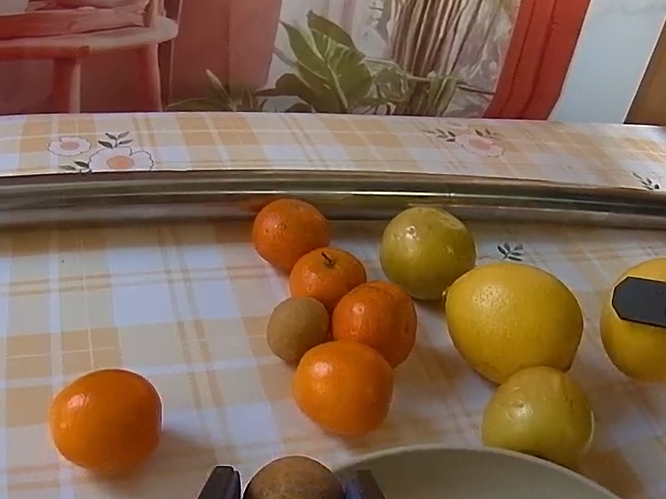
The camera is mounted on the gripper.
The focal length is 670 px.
[request] Which horizontal direction does the smaller lemon near (538,416) take toward the single mandarin near (105,419) in this image, right or left? Return JSON.
[reply] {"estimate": "left"}
[request] To get to the telescopic metal rod near (210,195), what vertical direction in the photo does the single mandarin near (105,419) need to move in? Return JSON.
[reply] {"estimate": "up"}
[request] I'm trying to figure out the layout here. Is the smaller lemon near (538,416) on the left or the right of the telescopic metal rod near (210,195) in the photo? Return JSON.
[reply] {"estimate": "right"}
[request] which direction does the cream plate near (513,481) have to move sideways to be centered in the pic? Return JSON.
[reply] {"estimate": "left"}
[request] If the robot picked up the greenish lemon near (427,253), which horizontal direction would it need to carry it to reach the telescopic metal rod near (210,195)? Return JSON.
[reply] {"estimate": "left"}
[request] From the camera's view, does the single mandarin near (105,419) sit to the right or to the left of the big lemon near (513,323)? Return JSON.
[reply] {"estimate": "left"}
